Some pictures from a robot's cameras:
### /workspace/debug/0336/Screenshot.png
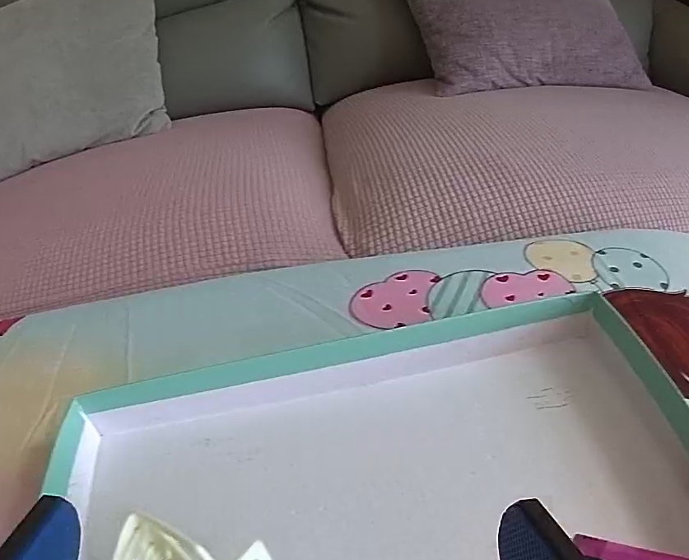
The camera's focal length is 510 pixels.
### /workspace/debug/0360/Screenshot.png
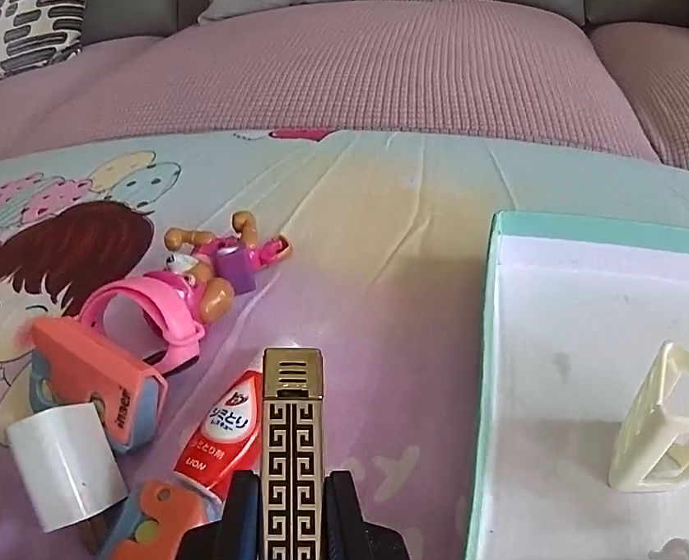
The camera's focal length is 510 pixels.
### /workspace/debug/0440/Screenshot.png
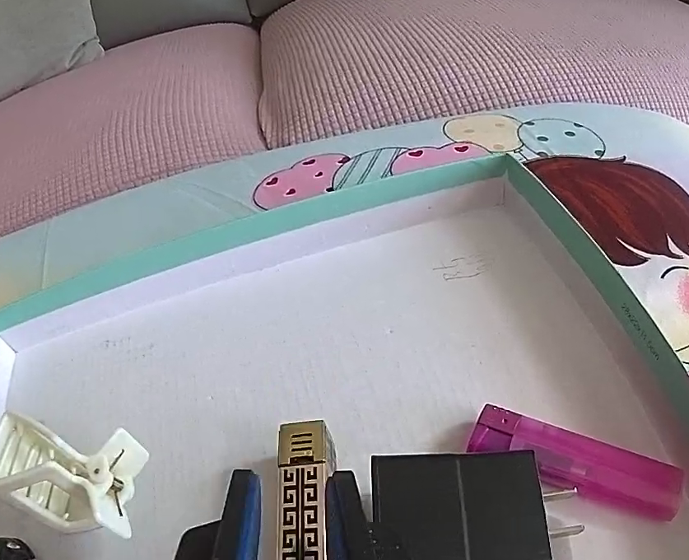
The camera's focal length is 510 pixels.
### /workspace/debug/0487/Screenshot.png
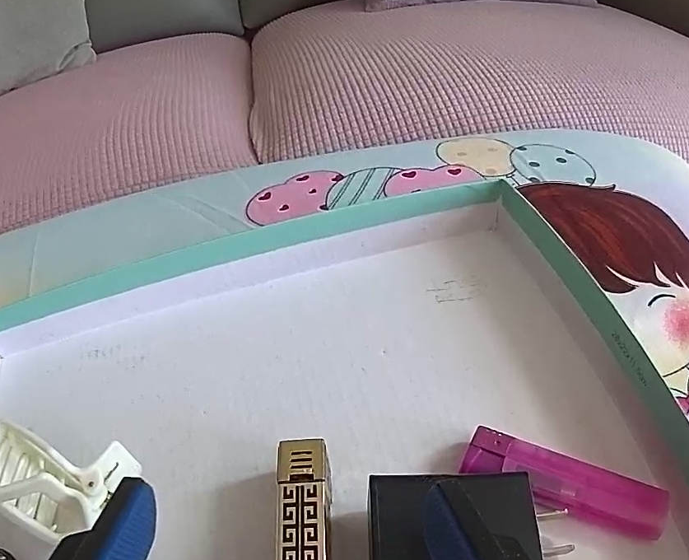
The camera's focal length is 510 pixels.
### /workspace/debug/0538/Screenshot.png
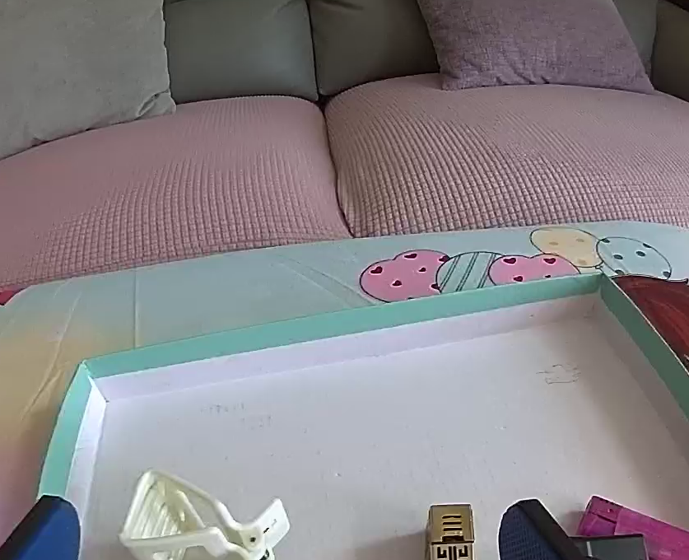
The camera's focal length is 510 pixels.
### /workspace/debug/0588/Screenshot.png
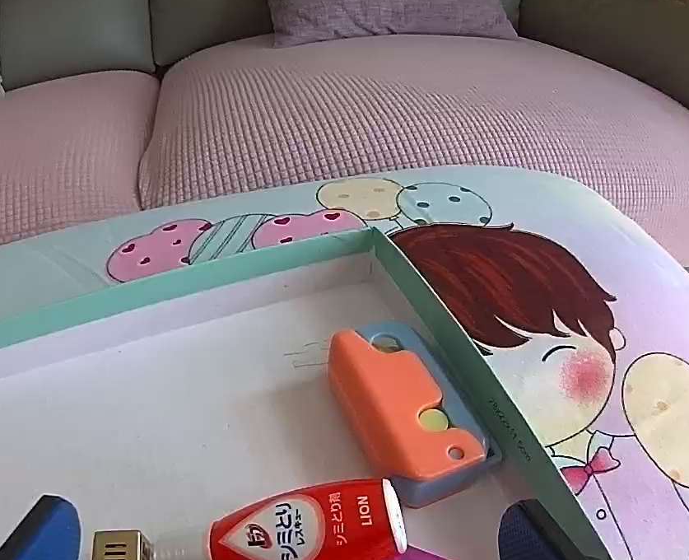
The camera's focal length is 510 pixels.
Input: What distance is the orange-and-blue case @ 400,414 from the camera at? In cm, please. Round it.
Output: 16 cm
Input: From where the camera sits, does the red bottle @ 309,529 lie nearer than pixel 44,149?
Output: yes
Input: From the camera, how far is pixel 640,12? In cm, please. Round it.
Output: 70 cm
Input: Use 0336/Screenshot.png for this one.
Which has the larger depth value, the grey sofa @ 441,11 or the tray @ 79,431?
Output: the grey sofa
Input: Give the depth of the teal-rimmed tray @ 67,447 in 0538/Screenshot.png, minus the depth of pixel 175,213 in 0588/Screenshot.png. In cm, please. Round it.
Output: -11 cm
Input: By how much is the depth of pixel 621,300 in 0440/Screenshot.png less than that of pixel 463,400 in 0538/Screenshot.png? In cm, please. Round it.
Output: 5 cm
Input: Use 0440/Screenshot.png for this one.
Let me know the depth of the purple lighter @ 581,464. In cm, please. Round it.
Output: 15 cm
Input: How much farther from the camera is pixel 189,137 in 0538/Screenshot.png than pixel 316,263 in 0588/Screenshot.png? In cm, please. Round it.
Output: 39 cm
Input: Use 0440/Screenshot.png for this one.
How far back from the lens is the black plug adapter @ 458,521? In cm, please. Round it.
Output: 12 cm
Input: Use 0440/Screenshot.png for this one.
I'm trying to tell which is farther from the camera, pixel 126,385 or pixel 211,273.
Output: pixel 211,273
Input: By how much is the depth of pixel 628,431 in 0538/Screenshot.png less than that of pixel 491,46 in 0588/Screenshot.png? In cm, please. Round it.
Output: 49 cm
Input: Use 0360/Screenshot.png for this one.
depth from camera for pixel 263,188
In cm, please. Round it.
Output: 32 cm
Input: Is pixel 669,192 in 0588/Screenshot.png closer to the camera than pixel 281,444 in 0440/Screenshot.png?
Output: no
